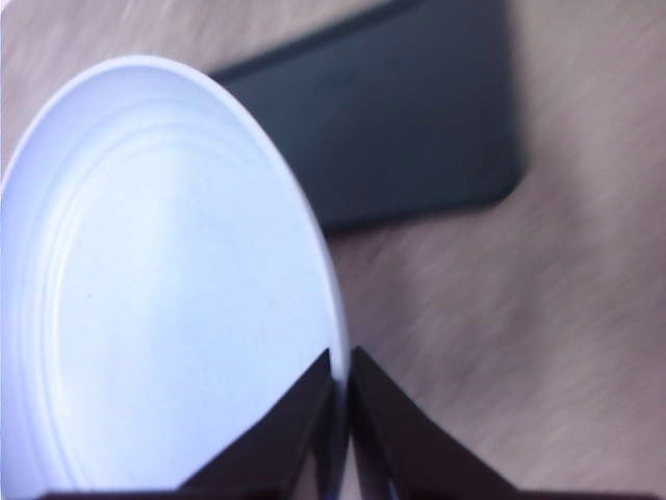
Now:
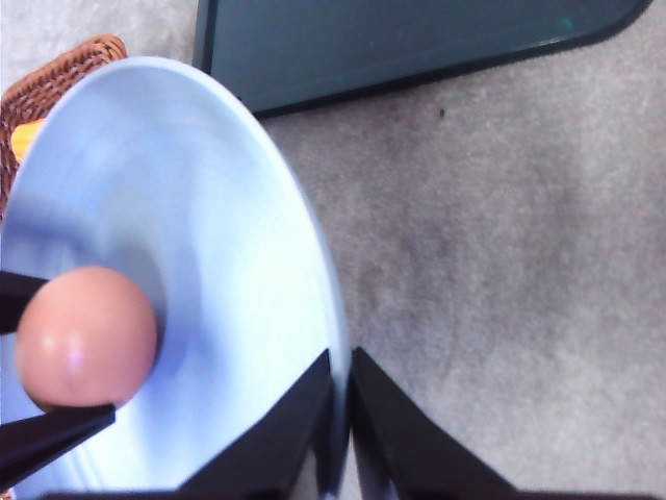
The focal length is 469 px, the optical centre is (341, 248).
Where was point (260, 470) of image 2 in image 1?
on the gripper
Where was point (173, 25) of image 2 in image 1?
hidden
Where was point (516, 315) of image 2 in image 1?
[445, 418]
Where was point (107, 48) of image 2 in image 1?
hidden
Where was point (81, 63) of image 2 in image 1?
hidden
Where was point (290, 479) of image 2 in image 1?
on the gripper
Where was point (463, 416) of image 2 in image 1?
out of view
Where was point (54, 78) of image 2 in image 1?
hidden
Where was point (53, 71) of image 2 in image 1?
hidden
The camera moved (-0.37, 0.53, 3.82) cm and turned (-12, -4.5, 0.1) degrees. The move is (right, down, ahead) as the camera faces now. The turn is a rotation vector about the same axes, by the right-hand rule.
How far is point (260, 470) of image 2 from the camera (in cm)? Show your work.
Match in image 1: it moves with the camera, so can't triangulate
Depth ≈ 6.9 cm
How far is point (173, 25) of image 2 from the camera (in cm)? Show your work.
Match in image 1: hidden, so can't triangulate
Depth ≈ 35.9 cm
